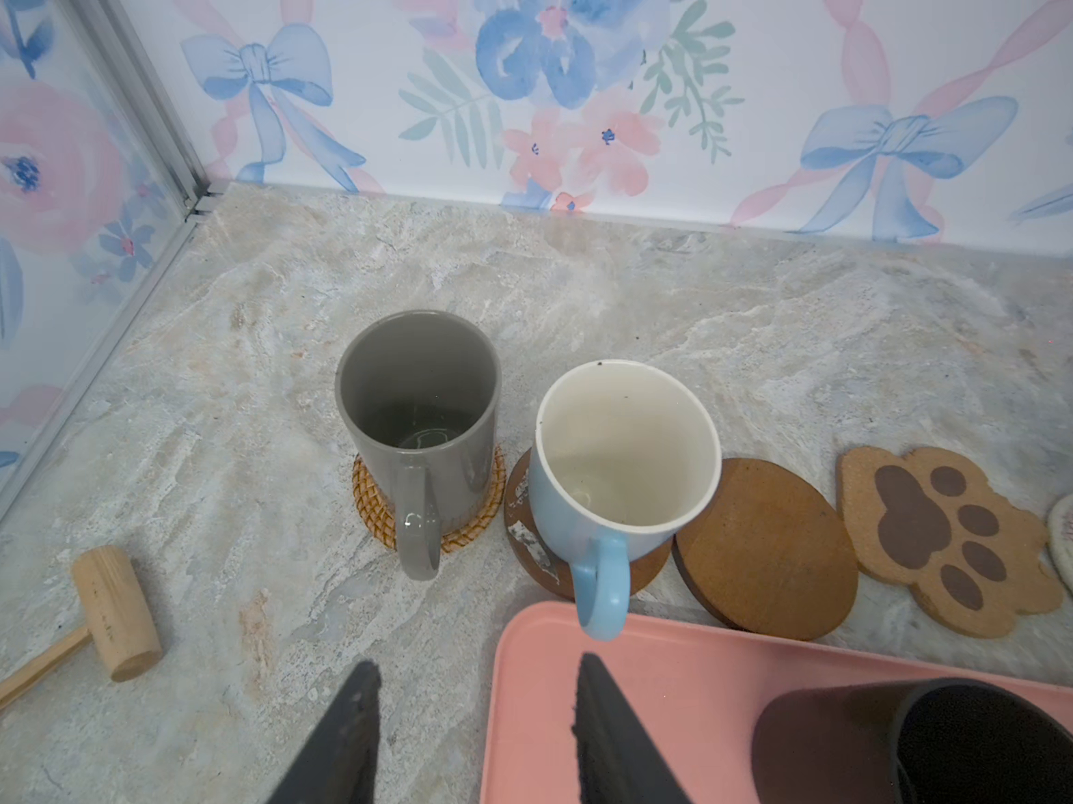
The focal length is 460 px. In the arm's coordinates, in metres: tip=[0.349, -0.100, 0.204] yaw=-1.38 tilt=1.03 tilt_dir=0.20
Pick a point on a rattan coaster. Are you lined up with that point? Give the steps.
Rattan coaster: pixel (462, 532)
Spot straight below the gripper: (472, 717)
Error right in the picture: about -0.006 m
Error up in the picture: about 0.097 m
Picture right, in the arm's axes = (cos(yaw), sin(yaw)) = (cos(-1.38), sin(-1.38)) = (0.190, -0.982)
Picture up, in the arm's axes = (-sin(yaw), cos(yaw)) = (0.982, 0.190)
Move = error right * picture right + error up * picture up = -0.006 * (0.190, -0.982) + 0.097 * (0.982, 0.190) = (0.094, 0.024) m
Goal = tip + move = (0.349, -0.100) + (0.094, 0.024) = (0.443, -0.076) m
Distance to move = sqrt(0.094^2 + 0.024^2) = 0.097 m
Lined up (within 0.02 m)? 0.097 >= 0.02, so no
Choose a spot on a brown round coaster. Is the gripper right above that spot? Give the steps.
Brown round coaster: pixel (524, 540)
Spot straight below the gripper: (472, 717)
Error right in the picture: about 0.033 m
Error up in the picture: about 0.088 m
Picture right, in the arm's axes = (cos(yaw), sin(yaw)) = (cos(-1.38), sin(-1.38)) = (0.190, -0.982)
Picture up, in the arm's axes = (-sin(yaw), cos(yaw)) = (0.982, 0.190)
Move = error right * picture right + error up * picture up = 0.033 * (0.190, -0.982) + 0.088 * (0.982, 0.190) = (0.093, -0.016) m
Goal = tip + move = (0.349, -0.100) + (0.093, -0.016) = (0.442, -0.116) m
Distance to move = sqrt(0.093^2 + (-0.016)^2) = 0.094 m
Lined up (within 0.02 m)? 0.094 >= 0.02, so no
